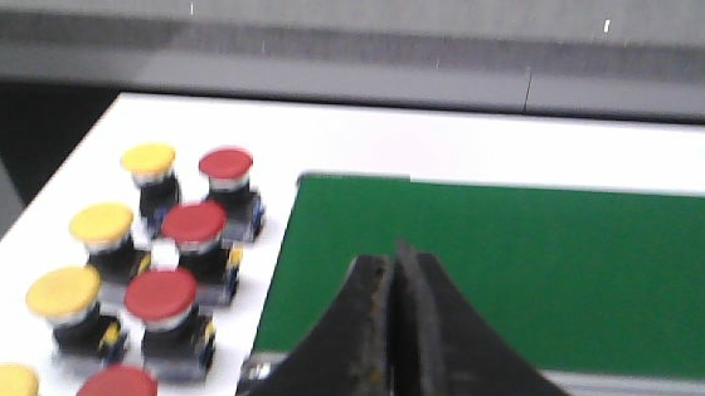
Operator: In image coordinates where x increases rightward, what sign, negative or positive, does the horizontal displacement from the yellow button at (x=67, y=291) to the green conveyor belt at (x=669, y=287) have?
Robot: Positive.
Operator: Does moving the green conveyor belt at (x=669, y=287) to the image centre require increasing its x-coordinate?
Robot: No.
